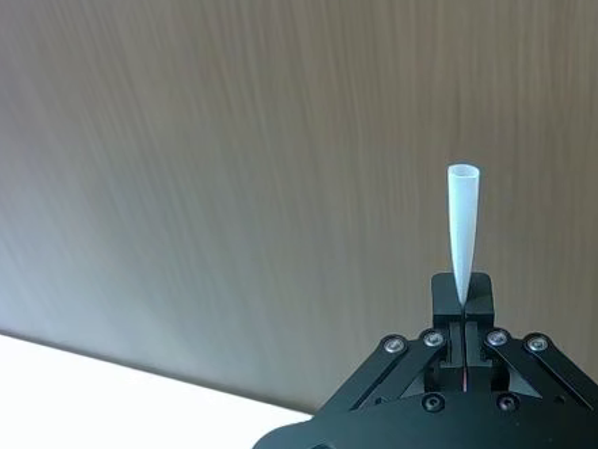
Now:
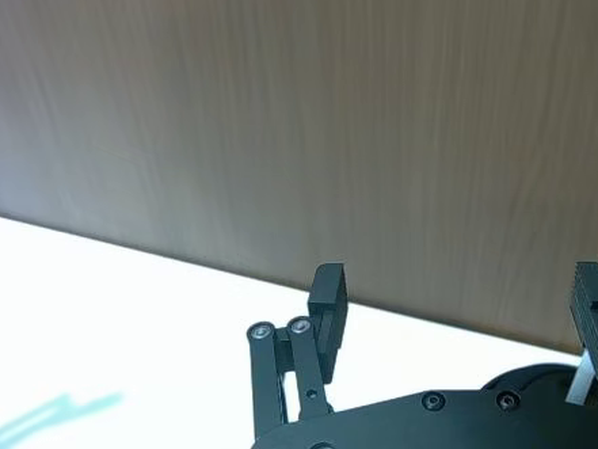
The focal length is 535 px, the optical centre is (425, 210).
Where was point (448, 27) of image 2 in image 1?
[348, 189]
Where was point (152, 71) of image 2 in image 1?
[87, 214]
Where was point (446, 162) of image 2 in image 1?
[369, 302]
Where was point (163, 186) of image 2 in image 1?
[117, 309]
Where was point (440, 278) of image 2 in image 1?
hidden
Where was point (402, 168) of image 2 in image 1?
[329, 306]
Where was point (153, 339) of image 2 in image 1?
out of view
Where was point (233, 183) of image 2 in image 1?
[179, 310]
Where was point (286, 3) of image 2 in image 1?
[196, 163]
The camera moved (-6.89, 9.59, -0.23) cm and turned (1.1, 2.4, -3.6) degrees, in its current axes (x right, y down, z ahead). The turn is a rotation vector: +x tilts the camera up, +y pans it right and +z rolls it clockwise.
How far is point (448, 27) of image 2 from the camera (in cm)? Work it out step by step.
Same point in image 1: (348, 189)
Lens distortion: small
Corrected for the turn = (348, 189) rotated by (-1.1, -2.4, 3.6) degrees = (326, 194)
Shift in y = 194 − 27 = 167 px
Pixels from centre = 194 − 210 = -16 px
Depth = (focal length × move down − pixels from centre × move ahead) ÷ shift = (535 × 9.59 − (-16) × (-0.23)) ÷ 167 = (5130.65 − 3.68) ÷ 167 = 5126.97 ÷ 167 = 30.7 cm
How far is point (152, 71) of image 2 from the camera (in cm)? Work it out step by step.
Same point in image 1: (87, 214)
Lens distortion: small
Corrected for the turn = (87, 214) rotated by (-1.1, -2.4, 3.6) degrees = (55, 202)
Shift in y = 202 − 71 = 131 px
Pixels from centre = 202 − 210 = -8 px
Depth = (focal length × move down − pixels from centre × move ahead) ÷ shift = (535 × 9.59 − (-8) × (-0.23)) ÷ 131 = (5130.65 − 1.84) ÷ 131 = 5128.81 ÷ 131 = 39.2 cm
